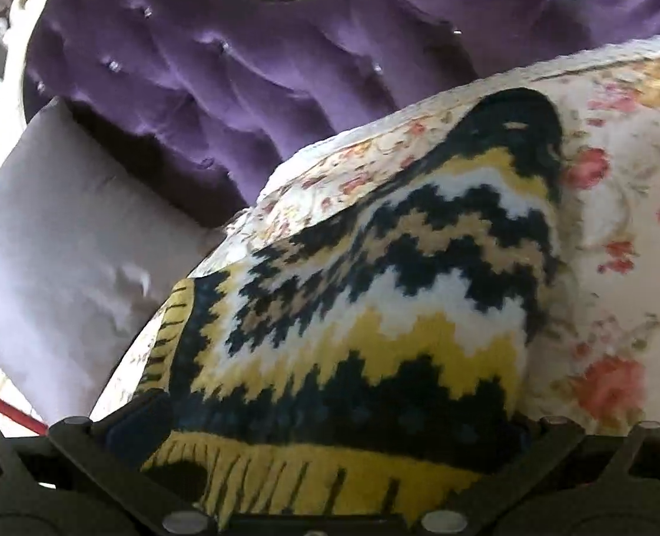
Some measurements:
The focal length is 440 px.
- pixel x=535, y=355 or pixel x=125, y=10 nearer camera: Pixel x=535, y=355
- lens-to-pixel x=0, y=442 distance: 6.5 cm
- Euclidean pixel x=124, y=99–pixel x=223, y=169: 18.1 cm
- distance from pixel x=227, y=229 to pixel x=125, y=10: 33.5 cm
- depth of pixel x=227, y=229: 58.4 cm
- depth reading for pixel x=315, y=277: 18.6 cm
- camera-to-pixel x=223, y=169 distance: 59.8 cm
